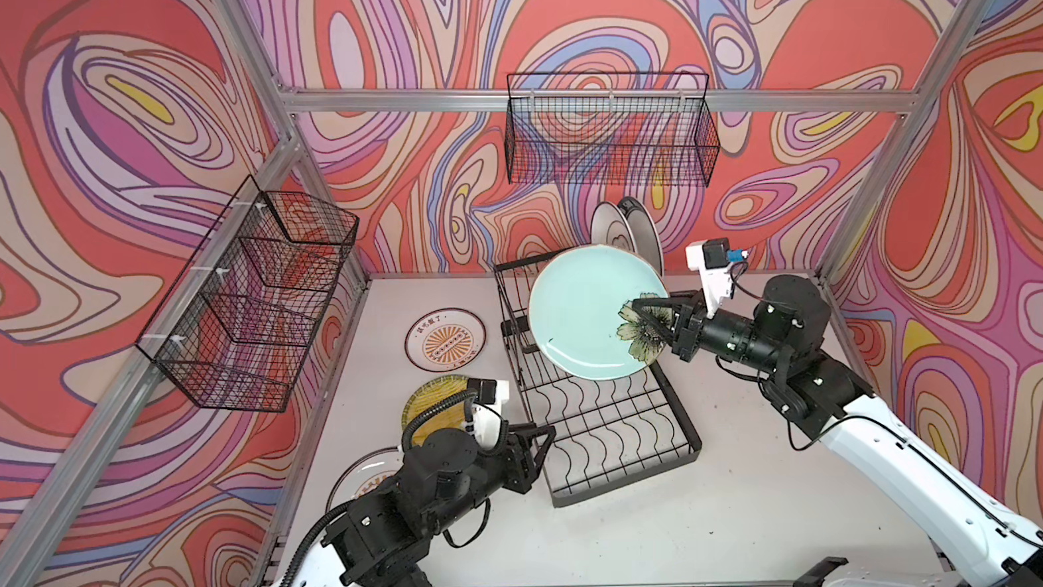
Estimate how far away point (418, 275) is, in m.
1.271
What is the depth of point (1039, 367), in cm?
69.4
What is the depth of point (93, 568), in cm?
56.5
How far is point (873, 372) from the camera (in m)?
1.095
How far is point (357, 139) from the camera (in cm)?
98.6
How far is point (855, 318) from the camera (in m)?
1.161
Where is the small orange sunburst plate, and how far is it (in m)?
(441, 339), 1.098 m
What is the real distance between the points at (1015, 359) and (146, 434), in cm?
123.9
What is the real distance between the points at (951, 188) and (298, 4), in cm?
115.6
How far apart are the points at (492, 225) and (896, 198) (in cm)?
88.0
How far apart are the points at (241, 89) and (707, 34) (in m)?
0.811
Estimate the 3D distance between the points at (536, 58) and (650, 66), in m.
0.210
